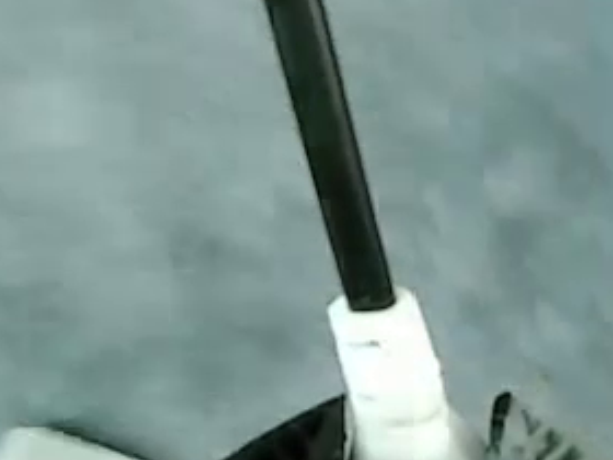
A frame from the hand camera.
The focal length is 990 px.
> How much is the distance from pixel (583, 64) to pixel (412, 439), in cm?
Roughly 6.1 centimeters.
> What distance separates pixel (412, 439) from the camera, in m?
Roughly 0.120 meters.
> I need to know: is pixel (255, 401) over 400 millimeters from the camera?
No.
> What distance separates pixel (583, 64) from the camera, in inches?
Roughly 5.6 inches.
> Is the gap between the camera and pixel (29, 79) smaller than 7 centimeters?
No.
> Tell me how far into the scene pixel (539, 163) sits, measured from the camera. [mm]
Roughly 150 millimeters.
